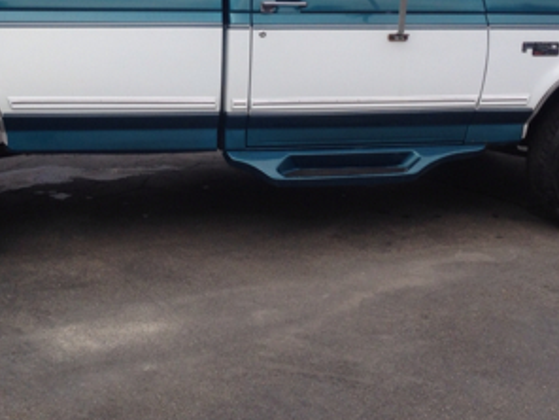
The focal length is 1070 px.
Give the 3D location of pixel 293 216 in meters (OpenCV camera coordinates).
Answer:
(0.08, 0.04, 6.56)

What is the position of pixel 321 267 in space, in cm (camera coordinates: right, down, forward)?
(22, 30, 567)

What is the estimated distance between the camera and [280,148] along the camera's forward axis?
5779mm

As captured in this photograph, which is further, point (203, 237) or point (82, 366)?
point (203, 237)

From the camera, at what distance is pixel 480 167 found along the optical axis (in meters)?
7.83

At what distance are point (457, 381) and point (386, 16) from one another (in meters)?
2.11

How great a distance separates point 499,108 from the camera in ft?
19.7

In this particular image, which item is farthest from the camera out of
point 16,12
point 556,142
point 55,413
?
point 556,142

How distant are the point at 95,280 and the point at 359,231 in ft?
5.48

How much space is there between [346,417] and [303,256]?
1.83m

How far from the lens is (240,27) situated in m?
5.45

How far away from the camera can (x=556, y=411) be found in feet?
13.7

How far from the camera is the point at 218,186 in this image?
23.6 feet

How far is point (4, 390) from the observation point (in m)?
4.20

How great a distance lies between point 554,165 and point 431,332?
5.52 feet

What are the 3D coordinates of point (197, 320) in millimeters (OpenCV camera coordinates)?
(-374, 498, 4918)

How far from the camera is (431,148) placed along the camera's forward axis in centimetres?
603

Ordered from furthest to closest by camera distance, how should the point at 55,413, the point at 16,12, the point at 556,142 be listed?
the point at 556,142, the point at 16,12, the point at 55,413

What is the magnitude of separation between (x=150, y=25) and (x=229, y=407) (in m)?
2.08

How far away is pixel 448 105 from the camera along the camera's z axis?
5910mm

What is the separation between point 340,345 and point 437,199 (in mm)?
2489

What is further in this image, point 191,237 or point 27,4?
point 191,237

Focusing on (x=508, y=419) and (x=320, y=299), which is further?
(x=320, y=299)
